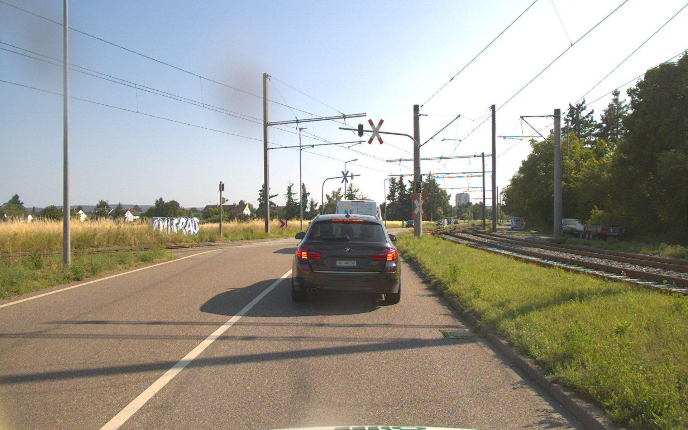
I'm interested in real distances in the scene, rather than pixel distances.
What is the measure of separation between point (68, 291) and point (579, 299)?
29.0 ft

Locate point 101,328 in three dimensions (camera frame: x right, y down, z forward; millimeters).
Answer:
(-3185, 1425, 7424)

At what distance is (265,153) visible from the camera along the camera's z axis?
39.8 m

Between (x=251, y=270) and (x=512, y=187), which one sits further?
(x=512, y=187)

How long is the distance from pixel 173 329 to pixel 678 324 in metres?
5.83

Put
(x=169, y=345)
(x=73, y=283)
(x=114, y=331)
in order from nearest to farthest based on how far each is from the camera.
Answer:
(x=169, y=345), (x=114, y=331), (x=73, y=283)

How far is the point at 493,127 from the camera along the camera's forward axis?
195ft

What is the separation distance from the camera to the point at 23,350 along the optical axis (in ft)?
20.6

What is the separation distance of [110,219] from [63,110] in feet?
49.6

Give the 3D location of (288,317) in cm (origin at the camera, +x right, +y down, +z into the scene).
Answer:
(-90, 147, 844)

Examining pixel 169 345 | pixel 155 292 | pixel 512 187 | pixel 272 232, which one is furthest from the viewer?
pixel 512 187

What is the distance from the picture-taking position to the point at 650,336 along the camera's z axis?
5.49 meters

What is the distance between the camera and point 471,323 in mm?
8227

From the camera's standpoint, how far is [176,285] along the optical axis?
11673 mm

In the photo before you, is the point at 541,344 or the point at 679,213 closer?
the point at 541,344

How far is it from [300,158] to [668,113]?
27884mm

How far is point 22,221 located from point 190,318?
694 inches

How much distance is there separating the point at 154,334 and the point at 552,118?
101ft

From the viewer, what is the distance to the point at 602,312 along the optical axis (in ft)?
22.4

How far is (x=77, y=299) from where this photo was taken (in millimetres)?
9840

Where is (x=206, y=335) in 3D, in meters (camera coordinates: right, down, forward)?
(-1.76, 1.46, 7.14)

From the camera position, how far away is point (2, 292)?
31.9ft

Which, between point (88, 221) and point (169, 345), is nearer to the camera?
point (169, 345)
